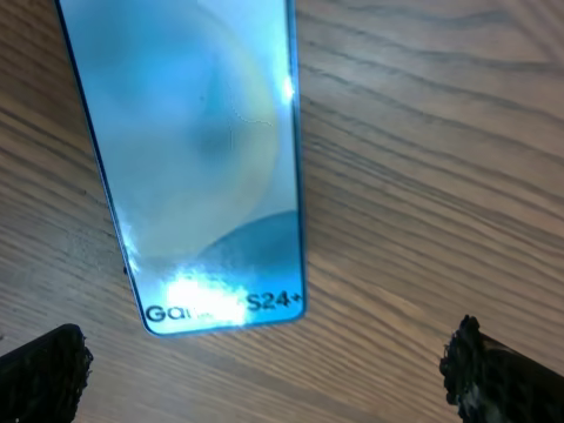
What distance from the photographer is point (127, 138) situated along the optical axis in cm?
13.2

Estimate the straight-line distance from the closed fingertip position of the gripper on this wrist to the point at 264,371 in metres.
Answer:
0.116

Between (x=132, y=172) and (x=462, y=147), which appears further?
(x=462, y=147)

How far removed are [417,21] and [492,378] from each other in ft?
0.391

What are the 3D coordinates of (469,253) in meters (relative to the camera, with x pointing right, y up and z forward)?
(0.090, -0.020, 0.184)

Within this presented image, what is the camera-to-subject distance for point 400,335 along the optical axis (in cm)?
20.0

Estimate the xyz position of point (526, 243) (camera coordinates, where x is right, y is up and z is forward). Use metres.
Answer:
(0.118, -0.016, 0.186)

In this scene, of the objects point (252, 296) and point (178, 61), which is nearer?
point (178, 61)

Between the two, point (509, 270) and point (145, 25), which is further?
point (509, 270)

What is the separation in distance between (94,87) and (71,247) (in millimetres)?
71

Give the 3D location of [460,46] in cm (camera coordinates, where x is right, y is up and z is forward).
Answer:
(6.7, 6.2, 14.4)

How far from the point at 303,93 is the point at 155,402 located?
173 mm

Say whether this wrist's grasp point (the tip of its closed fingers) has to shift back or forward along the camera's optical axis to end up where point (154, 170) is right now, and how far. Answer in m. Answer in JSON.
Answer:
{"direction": "forward", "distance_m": 0.043}

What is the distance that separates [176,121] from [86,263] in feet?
0.257

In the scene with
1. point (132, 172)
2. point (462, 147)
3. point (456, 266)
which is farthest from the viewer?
point (456, 266)

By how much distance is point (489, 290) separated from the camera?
19.5 centimetres

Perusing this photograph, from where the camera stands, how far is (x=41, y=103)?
0.441ft

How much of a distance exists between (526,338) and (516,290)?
37 mm

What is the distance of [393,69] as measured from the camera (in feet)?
0.474

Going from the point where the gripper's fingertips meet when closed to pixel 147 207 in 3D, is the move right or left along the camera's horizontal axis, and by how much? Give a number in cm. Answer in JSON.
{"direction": "left", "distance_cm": 4.8}

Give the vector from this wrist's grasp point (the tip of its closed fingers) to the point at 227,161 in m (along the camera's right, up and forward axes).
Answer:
(-0.017, 0.052, 0.044)

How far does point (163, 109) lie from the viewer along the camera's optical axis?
0.423 feet

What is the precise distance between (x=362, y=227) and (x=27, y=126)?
0.455ft

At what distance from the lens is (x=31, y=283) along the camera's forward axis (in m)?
0.163

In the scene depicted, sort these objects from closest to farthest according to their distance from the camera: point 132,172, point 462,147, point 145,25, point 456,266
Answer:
1. point 145,25
2. point 132,172
3. point 462,147
4. point 456,266

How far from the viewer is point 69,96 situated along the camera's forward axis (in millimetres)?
135

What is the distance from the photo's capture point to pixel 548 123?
16.1cm
